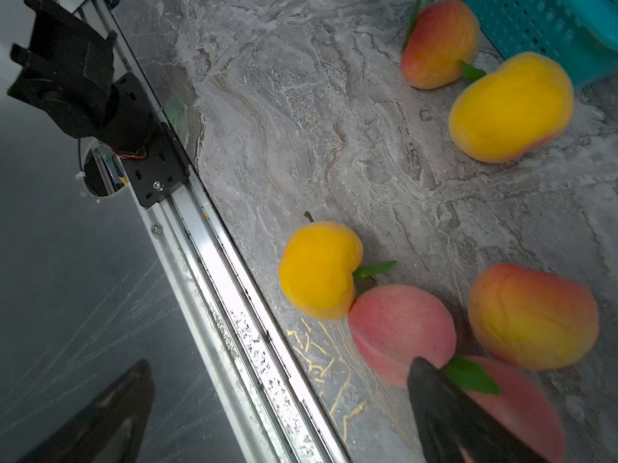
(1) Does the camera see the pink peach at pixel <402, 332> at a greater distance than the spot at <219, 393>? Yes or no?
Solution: no
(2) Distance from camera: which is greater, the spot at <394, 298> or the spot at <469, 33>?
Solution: the spot at <469, 33>
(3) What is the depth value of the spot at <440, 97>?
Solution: 29.3 cm
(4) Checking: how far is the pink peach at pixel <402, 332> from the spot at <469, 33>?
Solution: 24.6 cm
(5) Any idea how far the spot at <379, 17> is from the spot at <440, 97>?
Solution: 12.5 cm
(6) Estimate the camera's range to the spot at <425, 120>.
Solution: 29.1 cm
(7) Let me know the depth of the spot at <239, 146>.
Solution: 32.0 cm
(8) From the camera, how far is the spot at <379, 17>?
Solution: 32.2 cm
